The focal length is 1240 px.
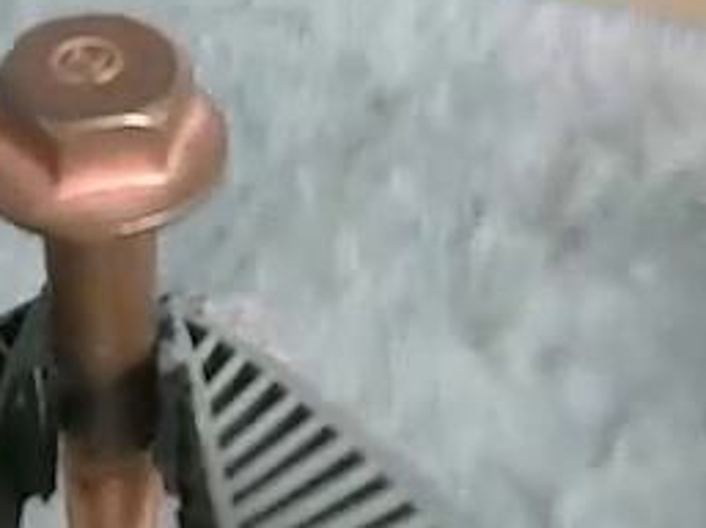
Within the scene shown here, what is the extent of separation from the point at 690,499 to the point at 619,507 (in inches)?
0.59

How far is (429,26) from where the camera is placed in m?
0.30

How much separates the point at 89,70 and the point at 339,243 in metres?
0.18

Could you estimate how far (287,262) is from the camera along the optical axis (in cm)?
27.6

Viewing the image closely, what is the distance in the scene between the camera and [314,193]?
11.14 inches

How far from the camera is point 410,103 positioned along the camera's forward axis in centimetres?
29.5

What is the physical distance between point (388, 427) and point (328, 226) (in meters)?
0.05

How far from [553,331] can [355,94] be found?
69 millimetres

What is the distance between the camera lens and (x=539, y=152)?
296 mm

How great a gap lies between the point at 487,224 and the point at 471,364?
0.108 feet

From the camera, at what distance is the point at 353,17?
301 millimetres

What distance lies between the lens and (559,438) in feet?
0.89

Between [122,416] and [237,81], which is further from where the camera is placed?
[237,81]

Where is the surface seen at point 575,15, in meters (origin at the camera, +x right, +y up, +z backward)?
(0.054, 0.061, -0.312)

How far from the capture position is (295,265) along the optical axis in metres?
0.28

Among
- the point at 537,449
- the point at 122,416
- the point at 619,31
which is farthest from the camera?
the point at 619,31

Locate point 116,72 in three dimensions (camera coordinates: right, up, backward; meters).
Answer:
(-0.018, 0.015, -0.096)

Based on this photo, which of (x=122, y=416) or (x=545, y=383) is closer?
(x=122, y=416)

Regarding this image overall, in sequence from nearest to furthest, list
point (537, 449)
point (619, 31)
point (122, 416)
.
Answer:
point (122, 416) → point (537, 449) → point (619, 31)

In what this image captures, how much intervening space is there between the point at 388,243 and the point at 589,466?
0.200ft

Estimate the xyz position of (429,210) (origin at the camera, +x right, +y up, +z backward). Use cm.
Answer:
(1.7, 1.2, -28.6)

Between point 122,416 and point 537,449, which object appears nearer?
point 122,416

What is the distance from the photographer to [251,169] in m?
0.28
